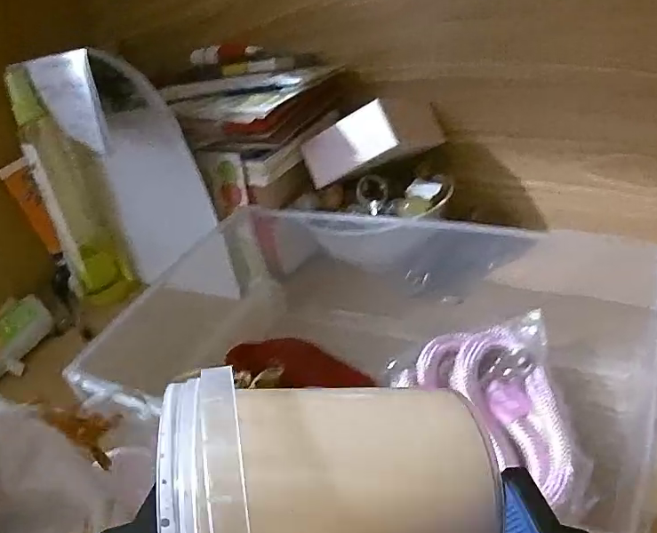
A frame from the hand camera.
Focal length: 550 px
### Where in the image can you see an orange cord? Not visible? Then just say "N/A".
N/A

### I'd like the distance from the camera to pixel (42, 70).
33.7 cm

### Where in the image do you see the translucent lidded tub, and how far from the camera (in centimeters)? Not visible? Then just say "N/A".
(333, 515), 8.6 cm

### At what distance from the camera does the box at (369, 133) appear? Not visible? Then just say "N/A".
34.2 cm

